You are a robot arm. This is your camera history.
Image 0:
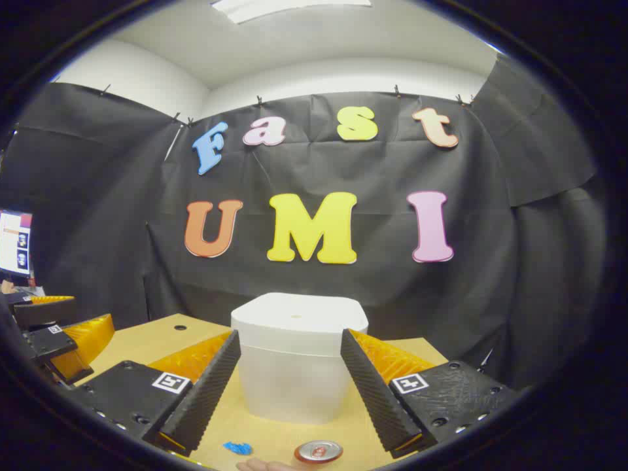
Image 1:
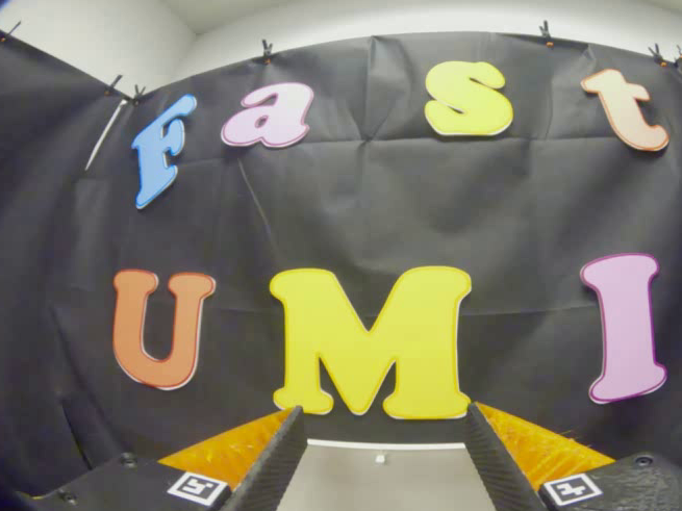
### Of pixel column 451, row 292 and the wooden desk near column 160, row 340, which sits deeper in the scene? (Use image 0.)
pixel column 451, row 292

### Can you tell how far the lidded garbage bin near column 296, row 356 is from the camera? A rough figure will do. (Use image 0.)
about 25 cm

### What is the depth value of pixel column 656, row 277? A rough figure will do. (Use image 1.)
about 39 cm

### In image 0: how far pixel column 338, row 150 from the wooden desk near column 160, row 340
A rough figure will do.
about 113 cm

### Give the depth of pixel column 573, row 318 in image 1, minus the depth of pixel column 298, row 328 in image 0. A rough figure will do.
19 cm

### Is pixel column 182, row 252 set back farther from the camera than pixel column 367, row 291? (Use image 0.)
yes

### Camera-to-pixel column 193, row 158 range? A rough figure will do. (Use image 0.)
about 96 cm

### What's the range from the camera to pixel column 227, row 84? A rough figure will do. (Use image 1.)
about 80 cm

